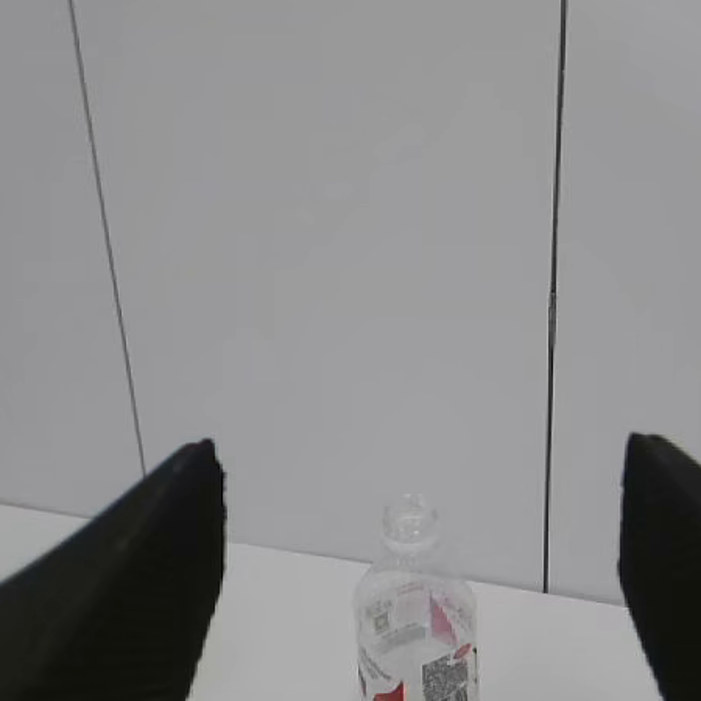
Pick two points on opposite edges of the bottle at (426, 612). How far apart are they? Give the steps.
Real size ≈ 6.5 cm
Edge pixels: (356, 615), (476, 611)
Size in the image = √((476 − 356)² + (615 − 611)²) = 120 px
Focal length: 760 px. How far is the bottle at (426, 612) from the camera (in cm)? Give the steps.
Depth = focal length × real size / size in the image = 760 × 6.5 / 120 = 41.2 cm
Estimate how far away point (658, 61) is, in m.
0.489
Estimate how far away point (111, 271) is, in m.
0.664
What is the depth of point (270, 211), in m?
0.598
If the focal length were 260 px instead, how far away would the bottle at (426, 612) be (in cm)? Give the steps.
Depth = focal length × real size / size in the image = 260 × 6.5 / 120 = 14.1 cm
